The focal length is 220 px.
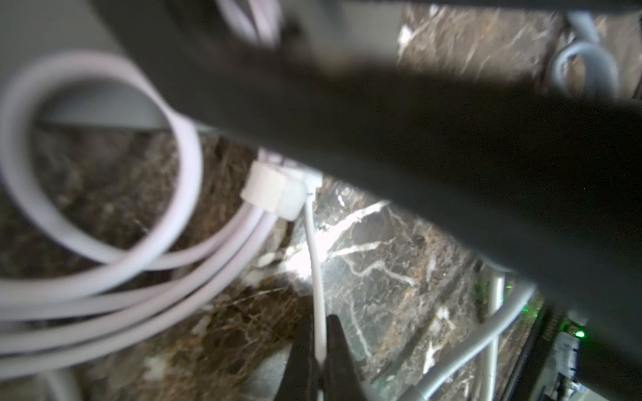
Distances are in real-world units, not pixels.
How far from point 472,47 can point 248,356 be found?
17.6 cm

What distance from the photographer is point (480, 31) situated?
0.120 metres

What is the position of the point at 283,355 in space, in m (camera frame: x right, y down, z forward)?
(-0.015, 0.062, 0.095)

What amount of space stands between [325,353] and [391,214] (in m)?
0.065

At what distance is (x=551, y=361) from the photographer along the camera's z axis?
182mm

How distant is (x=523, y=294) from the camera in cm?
12.2

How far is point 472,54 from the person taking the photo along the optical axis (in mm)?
120

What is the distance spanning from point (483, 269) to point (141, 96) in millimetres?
191

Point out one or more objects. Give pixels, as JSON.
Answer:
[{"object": "thin white charger cable", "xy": [314, 264]}]

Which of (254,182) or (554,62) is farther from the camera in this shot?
(554,62)

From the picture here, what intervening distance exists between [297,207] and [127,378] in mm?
78

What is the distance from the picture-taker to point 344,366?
0.066 metres

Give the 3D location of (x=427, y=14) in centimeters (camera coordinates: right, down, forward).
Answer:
(5.1, -8.0, 10.4)

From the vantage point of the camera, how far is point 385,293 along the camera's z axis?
0.377ft

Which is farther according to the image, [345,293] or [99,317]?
[345,293]

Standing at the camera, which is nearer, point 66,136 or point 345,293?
point 66,136

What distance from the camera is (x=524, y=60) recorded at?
0.454 feet

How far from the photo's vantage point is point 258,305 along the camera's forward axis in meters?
0.089
